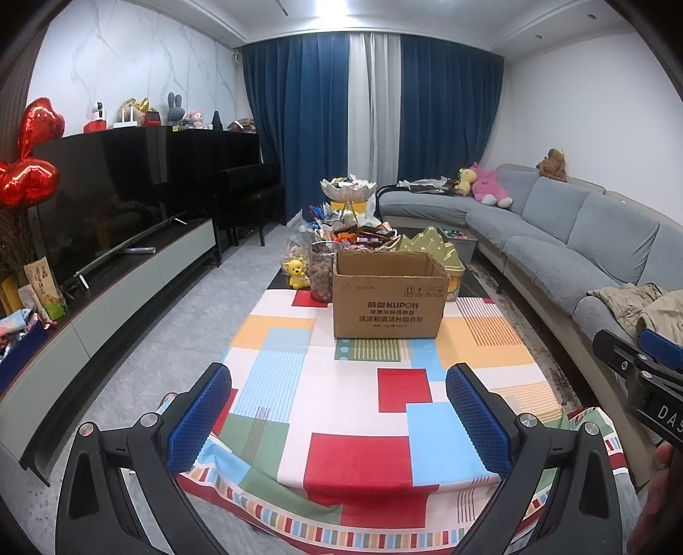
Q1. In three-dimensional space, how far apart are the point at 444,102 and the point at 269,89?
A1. Close to 1.960 m.

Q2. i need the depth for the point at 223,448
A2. About 0.288 m from the camera.

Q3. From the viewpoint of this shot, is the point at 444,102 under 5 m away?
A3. Yes.

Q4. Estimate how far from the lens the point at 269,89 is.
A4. The camera is 2.251 m from the point at 269,89.

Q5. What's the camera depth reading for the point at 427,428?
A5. Roughly 0.365 m from the viewpoint.

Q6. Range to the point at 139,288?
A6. 1.065 m from the camera.

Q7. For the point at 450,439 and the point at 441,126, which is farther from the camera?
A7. Probably the point at 441,126.

